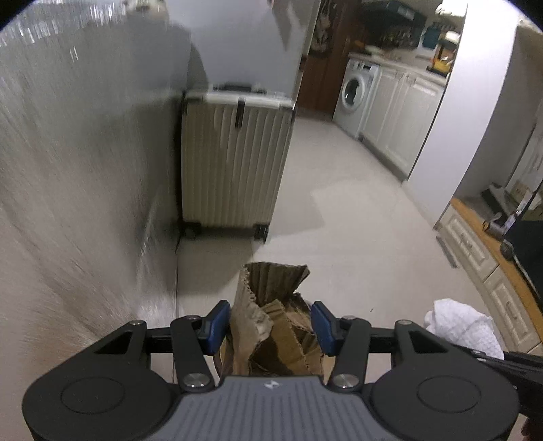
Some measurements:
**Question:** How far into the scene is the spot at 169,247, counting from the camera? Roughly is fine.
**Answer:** 68 centimeters

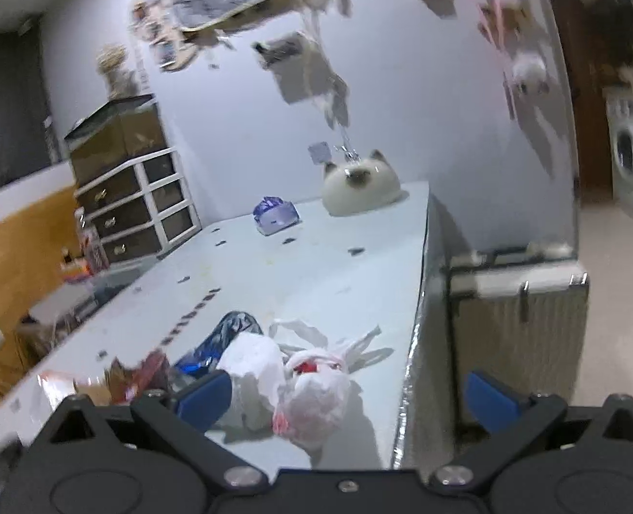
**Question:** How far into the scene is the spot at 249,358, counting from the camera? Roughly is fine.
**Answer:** 28 centimeters

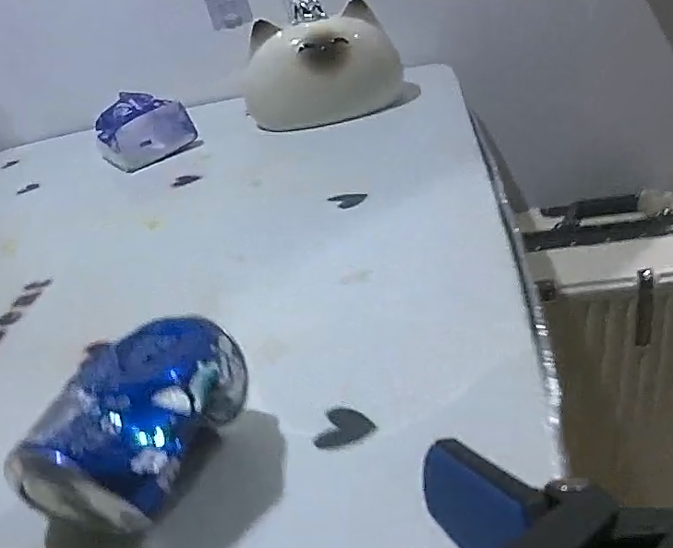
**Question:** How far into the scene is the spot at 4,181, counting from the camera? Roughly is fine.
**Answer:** 81 centimeters

